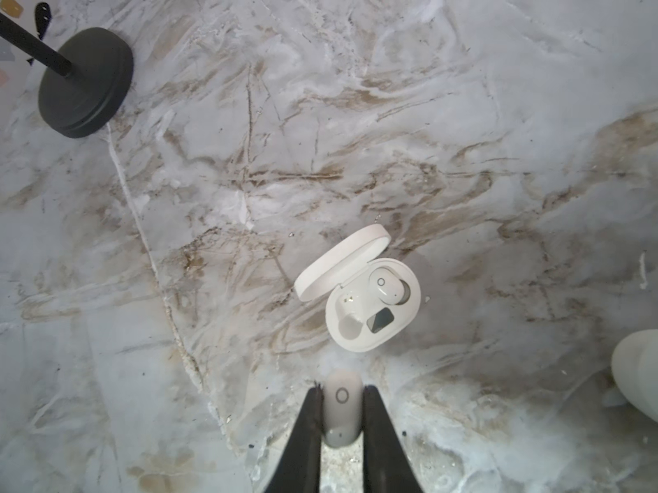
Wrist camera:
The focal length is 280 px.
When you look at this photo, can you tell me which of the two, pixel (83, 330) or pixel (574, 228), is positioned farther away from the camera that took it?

pixel (83, 330)

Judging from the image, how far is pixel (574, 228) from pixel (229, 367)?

about 23.5 cm

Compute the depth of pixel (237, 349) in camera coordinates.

about 20.3 cm

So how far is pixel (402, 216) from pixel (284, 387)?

about 13.3 cm

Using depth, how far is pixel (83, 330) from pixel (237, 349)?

about 15.5 cm

